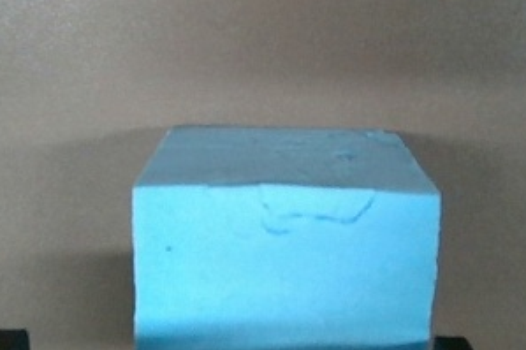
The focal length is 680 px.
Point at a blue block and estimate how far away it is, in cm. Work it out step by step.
Pixel: (287, 241)
Opposite edges: (135, 287), (431, 295)
Size in pixels = sqrt((431 - 135)**2 + (295 - 287)**2) = 296 px
Actual size ~ 5.7 cm
Distance = focal length * actual size / size in pixels = 680 * 5.7 / 296 = 13.1 cm
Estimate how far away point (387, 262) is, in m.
0.129
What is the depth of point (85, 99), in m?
0.185
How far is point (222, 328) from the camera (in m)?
0.131
